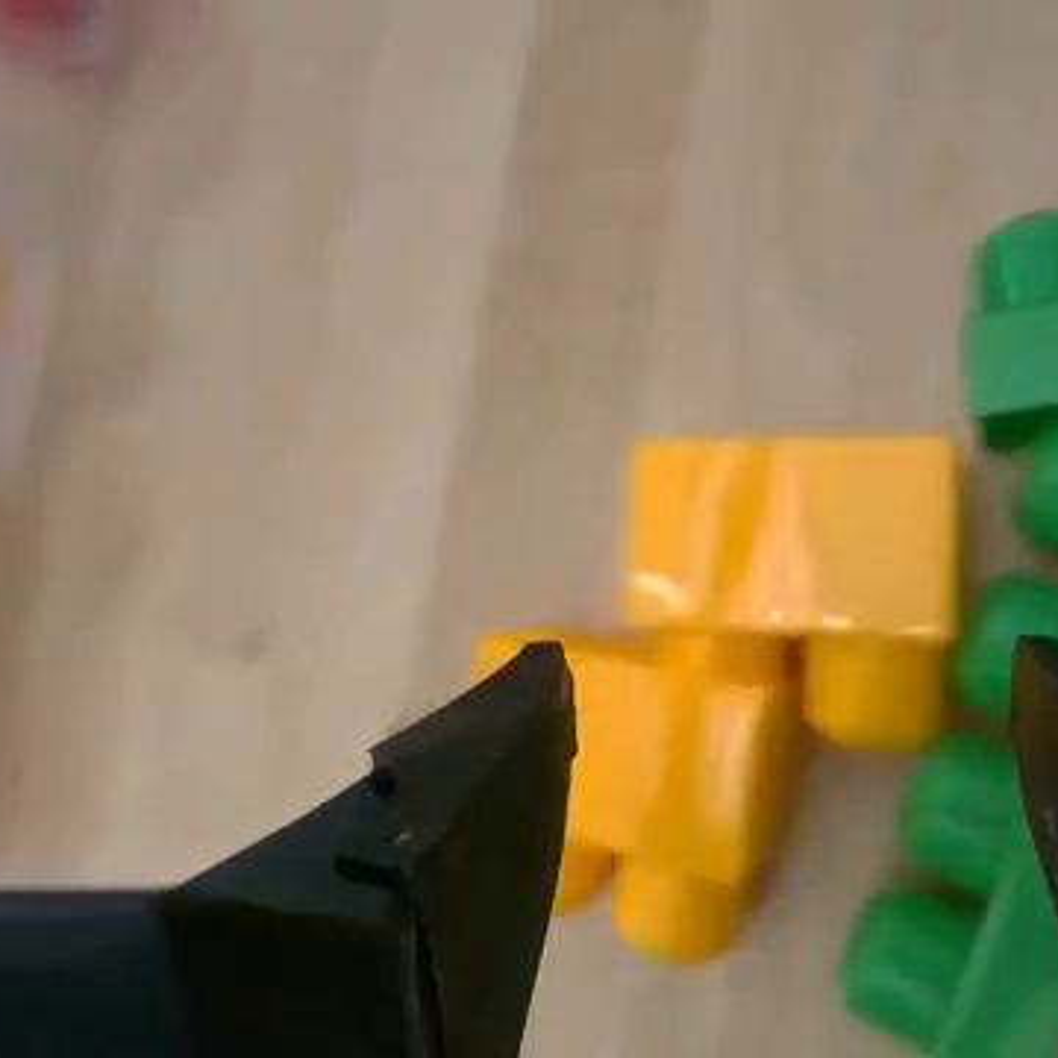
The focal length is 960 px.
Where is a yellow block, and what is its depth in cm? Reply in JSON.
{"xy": [792, 533], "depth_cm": 17.4}
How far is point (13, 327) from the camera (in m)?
0.302
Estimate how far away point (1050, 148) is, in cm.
19.9
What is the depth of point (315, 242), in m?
0.264
